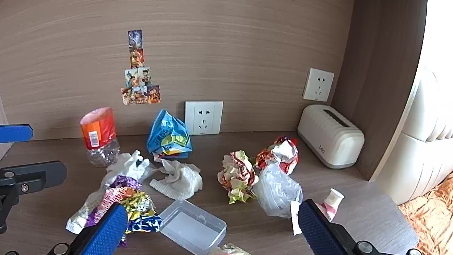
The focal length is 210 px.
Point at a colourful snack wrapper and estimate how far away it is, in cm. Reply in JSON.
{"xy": [236, 177], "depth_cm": 32.6}
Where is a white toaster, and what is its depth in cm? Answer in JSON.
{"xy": [332, 136], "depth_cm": 41.0}
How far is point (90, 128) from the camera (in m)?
0.328
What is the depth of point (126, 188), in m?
0.257
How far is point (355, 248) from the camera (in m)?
0.064
